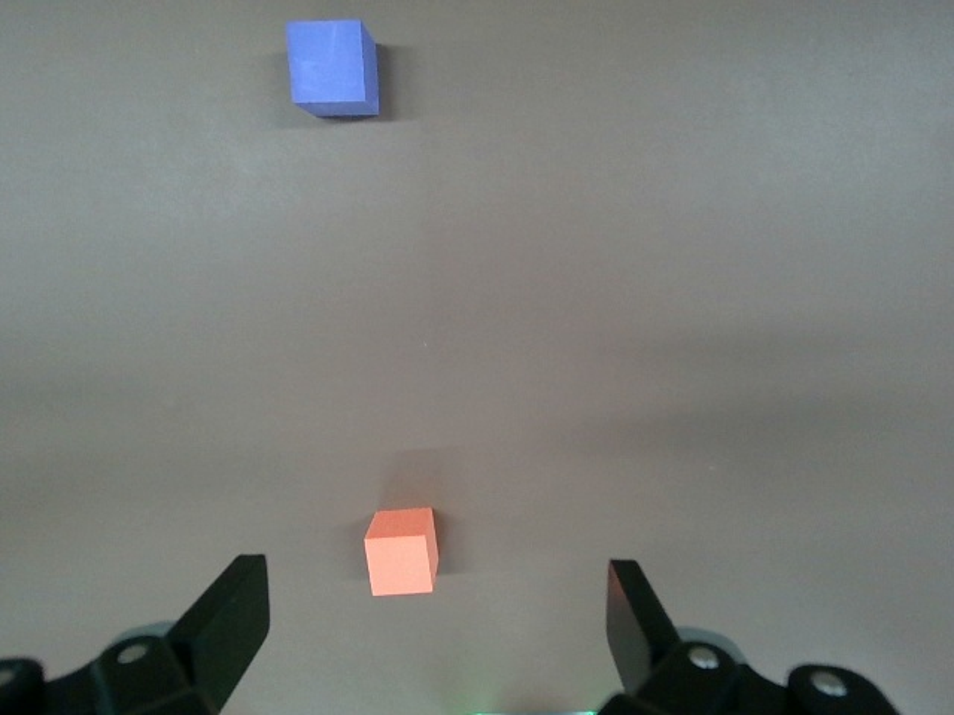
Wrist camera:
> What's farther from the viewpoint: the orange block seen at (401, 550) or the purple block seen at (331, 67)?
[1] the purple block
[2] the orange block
[2]
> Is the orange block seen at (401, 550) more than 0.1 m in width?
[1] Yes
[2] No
[2]
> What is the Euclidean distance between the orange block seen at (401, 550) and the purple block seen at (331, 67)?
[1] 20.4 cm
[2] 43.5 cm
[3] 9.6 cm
[2]
